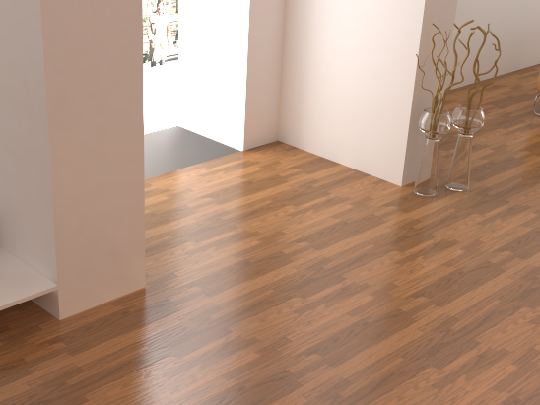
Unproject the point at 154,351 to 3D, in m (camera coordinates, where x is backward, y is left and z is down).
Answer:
(-3.80, 0.51, 0.65)

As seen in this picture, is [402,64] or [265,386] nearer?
[265,386]

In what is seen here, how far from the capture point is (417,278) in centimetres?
456

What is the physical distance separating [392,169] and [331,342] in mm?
2054

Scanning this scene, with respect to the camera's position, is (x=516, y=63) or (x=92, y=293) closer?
(x=92, y=293)

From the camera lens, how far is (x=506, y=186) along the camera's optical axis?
5.82 metres

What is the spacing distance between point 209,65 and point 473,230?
225 centimetres

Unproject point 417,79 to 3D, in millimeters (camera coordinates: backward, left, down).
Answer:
(-5460, -907, -757)

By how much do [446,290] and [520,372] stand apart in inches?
29.2

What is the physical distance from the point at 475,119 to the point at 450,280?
134 cm

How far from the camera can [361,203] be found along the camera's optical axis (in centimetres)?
543

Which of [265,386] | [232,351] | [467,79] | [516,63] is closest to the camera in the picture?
[265,386]

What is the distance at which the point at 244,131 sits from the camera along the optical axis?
615cm

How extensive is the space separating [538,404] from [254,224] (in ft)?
6.64

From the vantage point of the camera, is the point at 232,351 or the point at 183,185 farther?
the point at 183,185

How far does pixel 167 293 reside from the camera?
4.27 meters

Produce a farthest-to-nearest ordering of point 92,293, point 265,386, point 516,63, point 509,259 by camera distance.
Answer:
point 516,63 → point 509,259 → point 92,293 → point 265,386

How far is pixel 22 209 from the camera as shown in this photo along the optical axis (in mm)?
3970

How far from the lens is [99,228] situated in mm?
3984

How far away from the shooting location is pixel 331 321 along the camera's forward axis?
13.5 feet

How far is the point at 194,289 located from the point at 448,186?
7.03 feet

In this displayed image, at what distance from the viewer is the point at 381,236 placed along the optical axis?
5.00 m

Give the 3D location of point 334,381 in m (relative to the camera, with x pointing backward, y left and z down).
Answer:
(-3.66, -0.27, 0.76)
